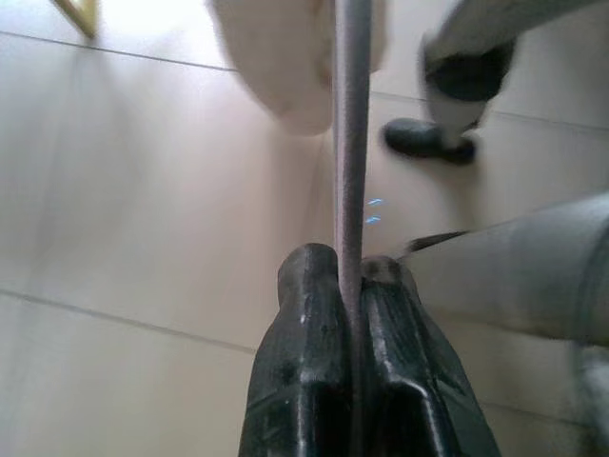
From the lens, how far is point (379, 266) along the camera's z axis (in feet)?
0.259

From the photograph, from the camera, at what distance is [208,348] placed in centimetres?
81.4

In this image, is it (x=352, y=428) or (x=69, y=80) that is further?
(x=69, y=80)

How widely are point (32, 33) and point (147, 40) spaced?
24.7 cm

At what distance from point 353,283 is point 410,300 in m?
0.011

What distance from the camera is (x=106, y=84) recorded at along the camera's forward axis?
0.816m

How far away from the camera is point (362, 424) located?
0.064 m

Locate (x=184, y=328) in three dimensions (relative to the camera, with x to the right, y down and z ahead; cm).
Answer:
(-26.8, 21.4, 81.9)

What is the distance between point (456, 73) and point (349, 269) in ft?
1.485

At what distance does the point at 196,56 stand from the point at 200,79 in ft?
0.160

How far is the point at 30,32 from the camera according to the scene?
0.811m

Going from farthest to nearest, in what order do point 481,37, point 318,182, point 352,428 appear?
point 318,182 → point 481,37 → point 352,428

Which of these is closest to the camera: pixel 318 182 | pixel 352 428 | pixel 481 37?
pixel 352 428

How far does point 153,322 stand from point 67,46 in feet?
2.032

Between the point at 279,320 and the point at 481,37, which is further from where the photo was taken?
the point at 481,37

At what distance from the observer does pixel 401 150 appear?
82.3 centimetres

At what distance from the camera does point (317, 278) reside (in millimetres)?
75

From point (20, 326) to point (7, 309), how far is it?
4.6 cm

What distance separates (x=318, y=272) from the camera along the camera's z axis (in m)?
0.077

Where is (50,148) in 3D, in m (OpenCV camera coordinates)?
(-0.566, -0.178, 0.832)

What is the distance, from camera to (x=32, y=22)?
31.88 inches

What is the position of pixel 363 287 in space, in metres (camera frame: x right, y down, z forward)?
(0.011, 0.011, 0.074)

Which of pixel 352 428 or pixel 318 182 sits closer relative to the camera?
pixel 352 428
